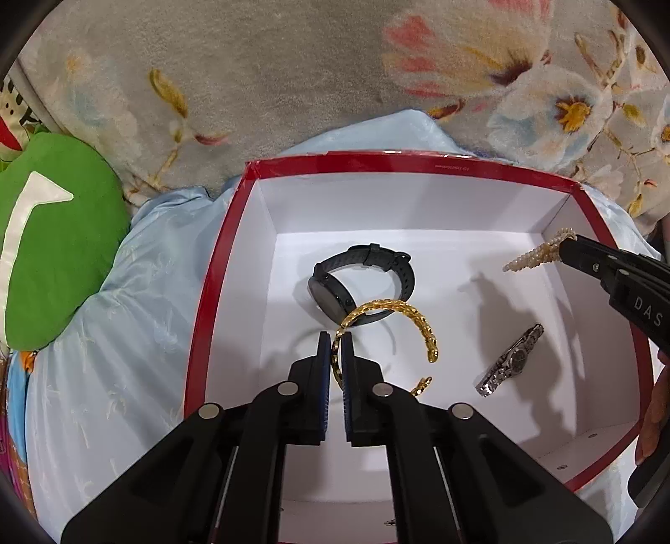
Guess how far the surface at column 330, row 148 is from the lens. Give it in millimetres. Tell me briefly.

Around 246 mm.

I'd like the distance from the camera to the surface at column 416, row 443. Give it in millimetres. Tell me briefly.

Estimated at 50 mm.

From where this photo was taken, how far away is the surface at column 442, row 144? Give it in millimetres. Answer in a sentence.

It's 221 mm away.

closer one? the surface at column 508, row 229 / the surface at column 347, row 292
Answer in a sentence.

The surface at column 347, row 292 is closer to the camera.

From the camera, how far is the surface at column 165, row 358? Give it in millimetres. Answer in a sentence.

It's roughly 189 mm from the lens.

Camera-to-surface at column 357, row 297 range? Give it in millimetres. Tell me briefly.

214 mm.

